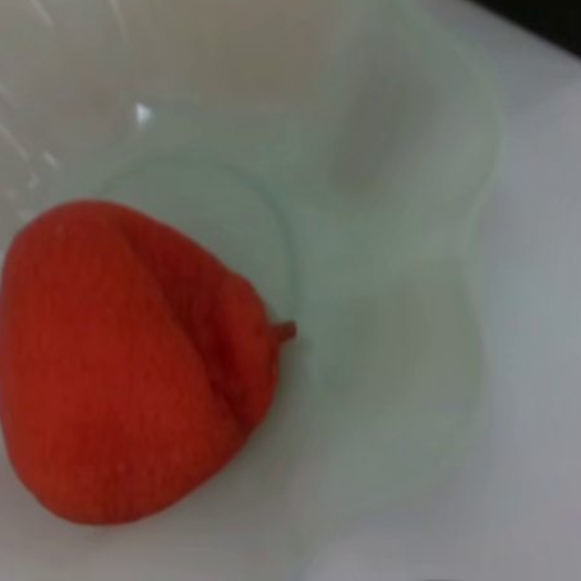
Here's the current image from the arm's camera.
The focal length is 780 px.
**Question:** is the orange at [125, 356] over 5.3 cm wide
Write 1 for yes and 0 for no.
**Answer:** 1

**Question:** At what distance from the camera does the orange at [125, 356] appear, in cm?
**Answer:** 18.9 cm.

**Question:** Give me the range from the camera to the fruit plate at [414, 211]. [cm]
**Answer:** 21.1 cm.

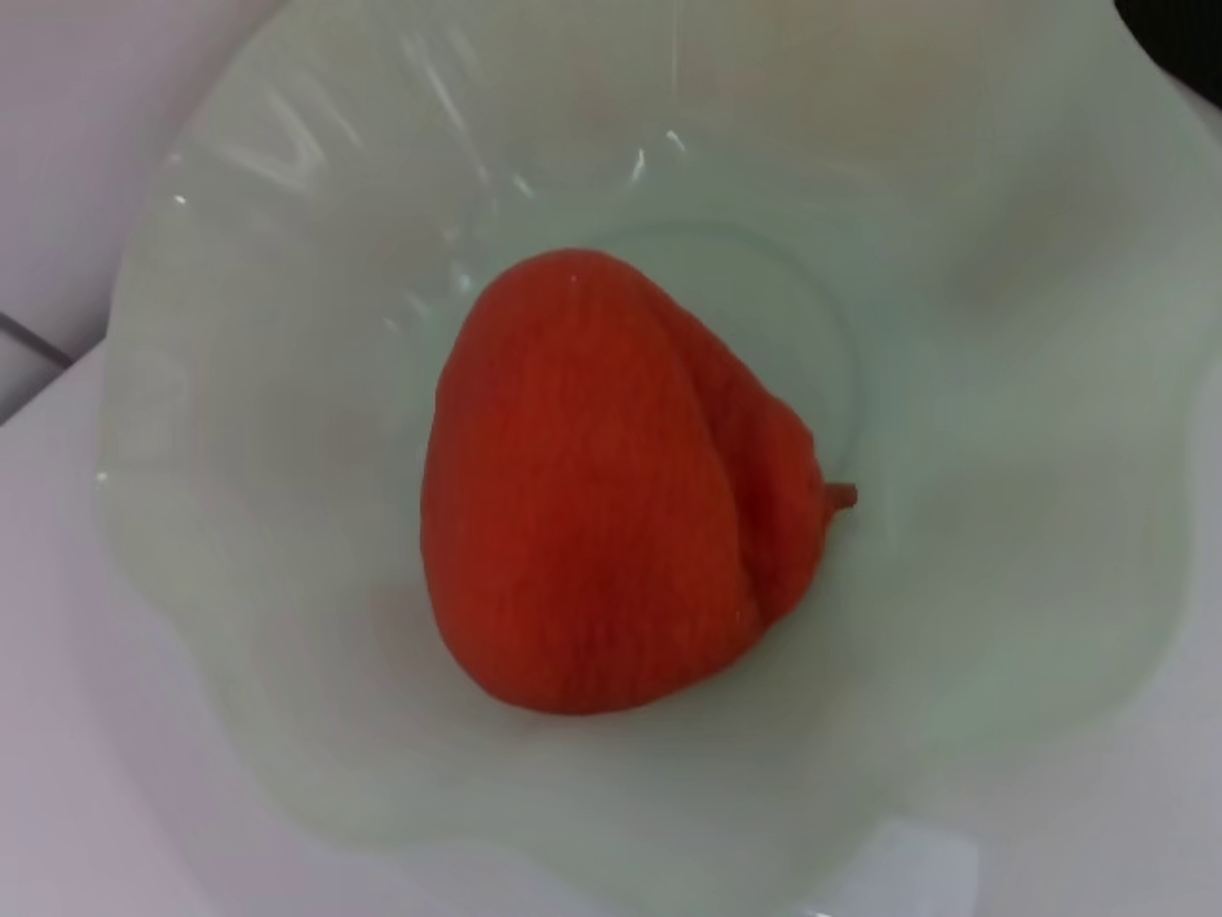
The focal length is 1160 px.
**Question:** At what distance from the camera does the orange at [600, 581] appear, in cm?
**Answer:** 19.6 cm.

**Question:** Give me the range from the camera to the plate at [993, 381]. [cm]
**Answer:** 23.6 cm.

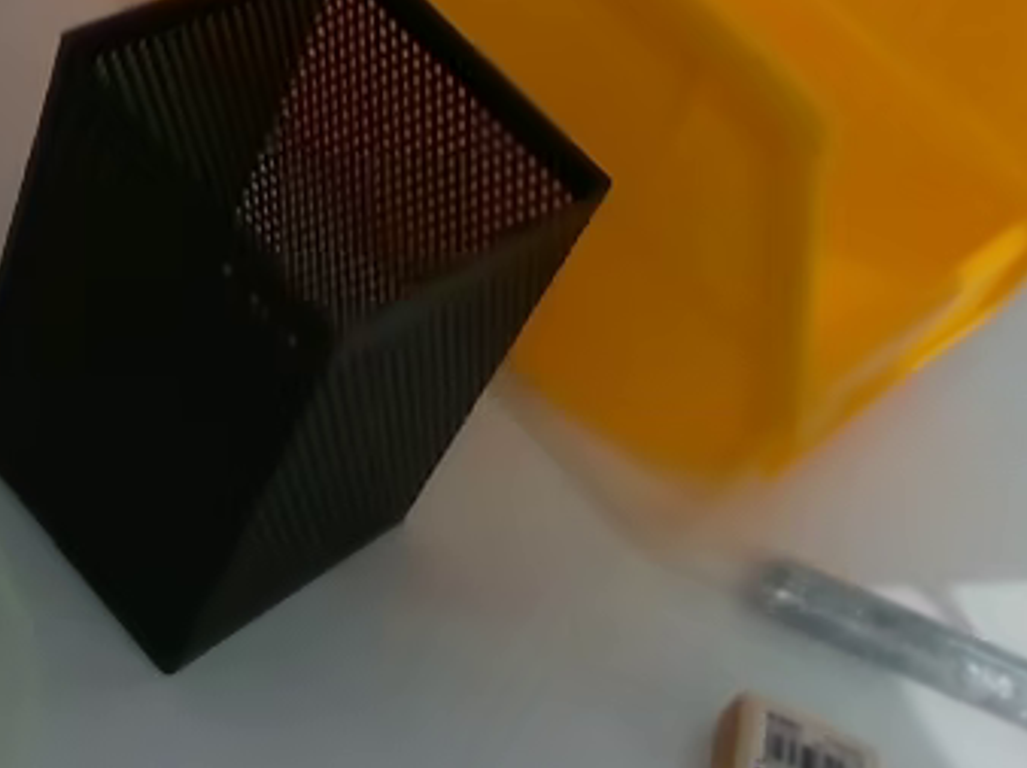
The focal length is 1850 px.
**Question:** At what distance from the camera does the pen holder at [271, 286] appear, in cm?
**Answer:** 29.1 cm.

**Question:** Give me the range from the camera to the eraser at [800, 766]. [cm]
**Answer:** 38.5 cm.

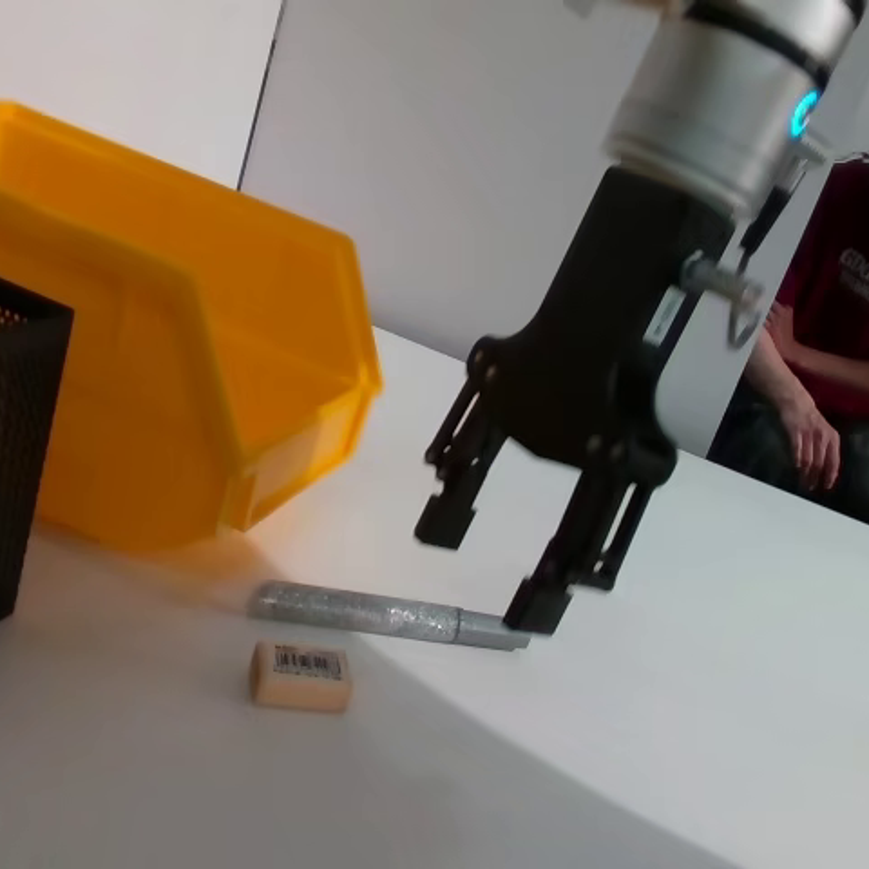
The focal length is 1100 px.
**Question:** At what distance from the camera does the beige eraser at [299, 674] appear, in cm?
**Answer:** 37.1 cm.

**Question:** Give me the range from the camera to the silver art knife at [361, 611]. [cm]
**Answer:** 42.7 cm.

